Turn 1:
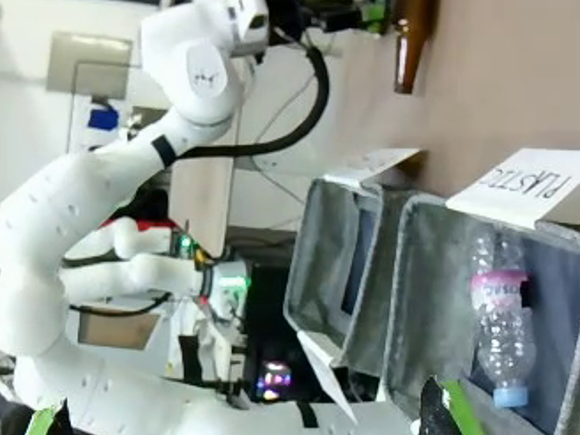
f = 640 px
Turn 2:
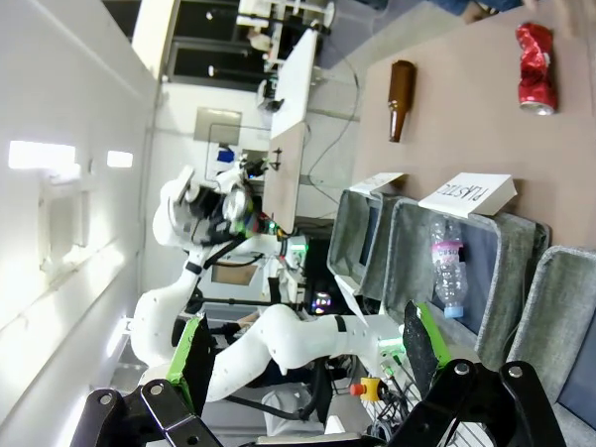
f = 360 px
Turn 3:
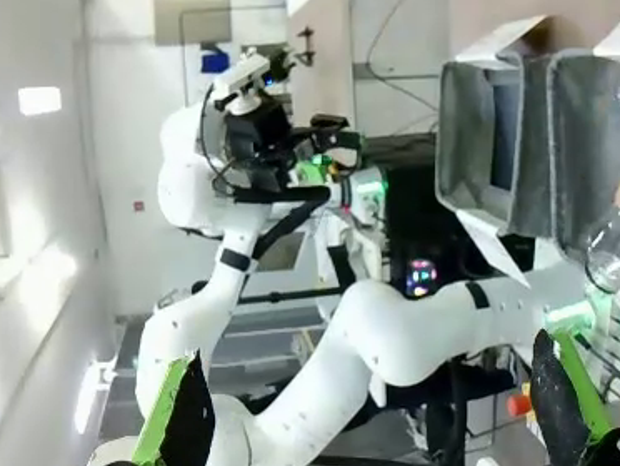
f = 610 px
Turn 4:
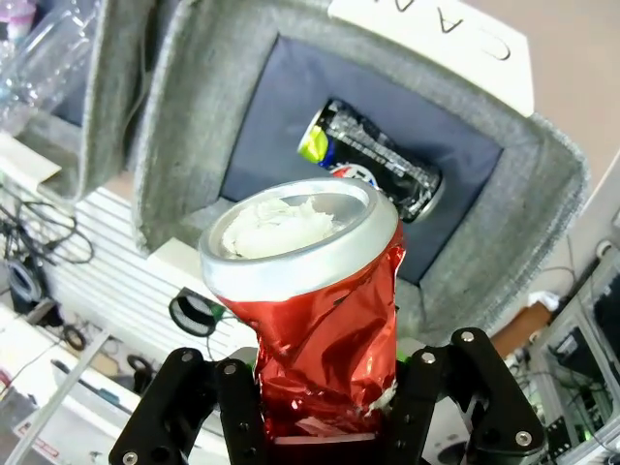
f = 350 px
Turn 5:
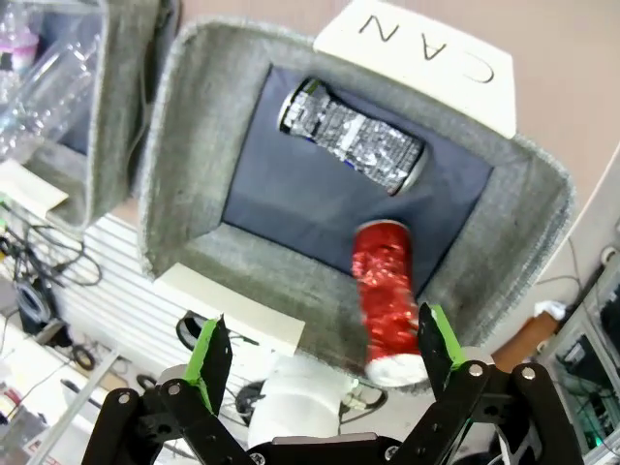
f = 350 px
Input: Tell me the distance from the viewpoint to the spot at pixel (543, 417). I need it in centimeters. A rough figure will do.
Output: 7 centimetres.
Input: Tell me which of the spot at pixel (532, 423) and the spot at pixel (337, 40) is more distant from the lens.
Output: The spot at pixel (337, 40).
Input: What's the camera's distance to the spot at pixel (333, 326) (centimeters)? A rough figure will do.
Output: 33 centimetres.
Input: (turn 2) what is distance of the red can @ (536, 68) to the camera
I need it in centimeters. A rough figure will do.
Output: 37 centimetres.
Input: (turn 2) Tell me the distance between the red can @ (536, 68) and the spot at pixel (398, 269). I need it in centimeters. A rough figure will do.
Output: 41 centimetres.
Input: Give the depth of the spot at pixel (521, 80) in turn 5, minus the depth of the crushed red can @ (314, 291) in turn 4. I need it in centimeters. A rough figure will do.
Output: 14 centimetres.
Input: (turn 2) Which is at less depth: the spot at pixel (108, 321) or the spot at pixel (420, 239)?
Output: The spot at pixel (420, 239).
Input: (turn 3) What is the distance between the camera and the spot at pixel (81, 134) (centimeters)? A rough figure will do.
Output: 503 centimetres.
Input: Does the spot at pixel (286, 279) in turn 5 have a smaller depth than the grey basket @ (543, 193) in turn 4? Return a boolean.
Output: False
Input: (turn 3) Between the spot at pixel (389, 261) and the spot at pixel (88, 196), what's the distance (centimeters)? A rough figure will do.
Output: 398 centimetres.
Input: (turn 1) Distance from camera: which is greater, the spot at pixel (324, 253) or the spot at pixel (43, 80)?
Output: The spot at pixel (43, 80).
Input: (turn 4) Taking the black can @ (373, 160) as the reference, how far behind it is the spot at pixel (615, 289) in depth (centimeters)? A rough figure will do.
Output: 73 centimetres.
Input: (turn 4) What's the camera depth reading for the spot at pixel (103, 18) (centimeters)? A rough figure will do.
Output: 17 centimetres.
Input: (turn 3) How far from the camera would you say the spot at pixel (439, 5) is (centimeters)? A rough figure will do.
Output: 214 centimetres.
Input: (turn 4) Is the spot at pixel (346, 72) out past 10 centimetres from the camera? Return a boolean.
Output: True
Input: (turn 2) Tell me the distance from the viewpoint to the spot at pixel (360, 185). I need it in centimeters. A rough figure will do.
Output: 84 centimetres.
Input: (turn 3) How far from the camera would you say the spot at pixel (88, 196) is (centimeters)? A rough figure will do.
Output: 514 centimetres.
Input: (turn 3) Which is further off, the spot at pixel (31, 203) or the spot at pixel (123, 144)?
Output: The spot at pixel (123, 144).
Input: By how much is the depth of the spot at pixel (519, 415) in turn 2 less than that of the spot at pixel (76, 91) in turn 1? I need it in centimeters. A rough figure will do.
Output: 528 centimetres.
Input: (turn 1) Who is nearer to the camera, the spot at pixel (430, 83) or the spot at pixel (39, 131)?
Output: The spot at pixel (430, 83).
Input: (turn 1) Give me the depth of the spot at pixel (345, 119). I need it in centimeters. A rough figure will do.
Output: 102 centimetres.
